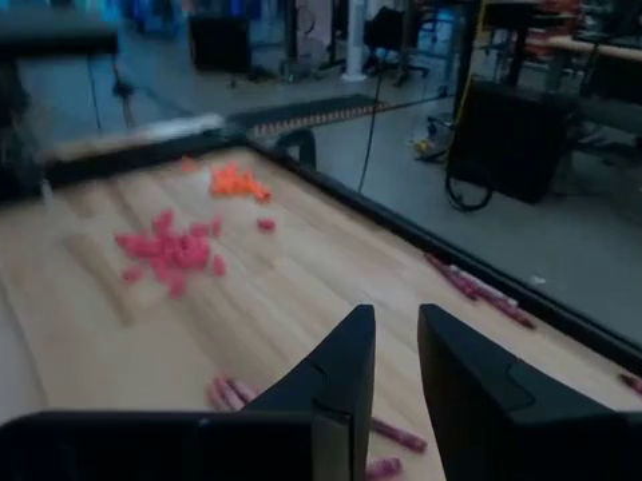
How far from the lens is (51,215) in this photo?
579 mm

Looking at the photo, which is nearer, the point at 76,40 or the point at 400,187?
the point at 76,40

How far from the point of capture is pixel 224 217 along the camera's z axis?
581 mm

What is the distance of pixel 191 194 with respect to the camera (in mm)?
635

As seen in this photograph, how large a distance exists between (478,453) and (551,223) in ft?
7.895

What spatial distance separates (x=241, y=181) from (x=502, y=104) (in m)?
2.003

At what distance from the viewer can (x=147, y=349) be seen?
0.387 m

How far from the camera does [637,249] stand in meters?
1.979

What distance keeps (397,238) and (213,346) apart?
261 mm

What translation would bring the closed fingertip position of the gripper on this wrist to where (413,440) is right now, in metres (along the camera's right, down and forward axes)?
(0.047, 0.124, 0.198)

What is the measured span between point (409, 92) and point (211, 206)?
395.1cm

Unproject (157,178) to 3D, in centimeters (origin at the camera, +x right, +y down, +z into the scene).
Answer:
(-24.7, -9.4, 68.0)

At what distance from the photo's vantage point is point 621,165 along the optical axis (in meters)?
2.510

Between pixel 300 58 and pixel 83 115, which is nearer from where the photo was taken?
pixel 83 115

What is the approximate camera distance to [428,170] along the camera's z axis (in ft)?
8.853

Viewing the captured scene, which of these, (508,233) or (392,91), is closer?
(508,233)

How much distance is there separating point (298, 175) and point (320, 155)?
7.336 feet

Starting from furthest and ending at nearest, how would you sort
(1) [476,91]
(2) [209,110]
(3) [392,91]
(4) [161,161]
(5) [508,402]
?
(3) [392,91]
(2) [209,110]
(1) [476,91]
(4) [161,161]
(5) [508,402]

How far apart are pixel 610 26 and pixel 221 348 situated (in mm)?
2854

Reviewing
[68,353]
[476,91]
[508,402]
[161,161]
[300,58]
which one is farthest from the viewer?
[300,58]

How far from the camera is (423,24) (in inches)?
171.26

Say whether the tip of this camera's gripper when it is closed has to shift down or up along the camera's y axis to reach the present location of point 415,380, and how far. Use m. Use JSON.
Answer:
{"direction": "down", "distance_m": 0.098}

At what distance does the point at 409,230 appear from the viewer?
53.0cm

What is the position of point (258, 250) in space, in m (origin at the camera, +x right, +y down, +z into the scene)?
(-0.072, 0.012, 0.518)

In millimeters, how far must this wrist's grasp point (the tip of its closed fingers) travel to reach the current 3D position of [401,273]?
380

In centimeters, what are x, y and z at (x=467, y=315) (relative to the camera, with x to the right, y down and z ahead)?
(14.6, 7.5, 42.2)

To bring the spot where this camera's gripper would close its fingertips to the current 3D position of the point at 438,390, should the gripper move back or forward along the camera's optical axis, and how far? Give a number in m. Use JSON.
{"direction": "back", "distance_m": 0.024}
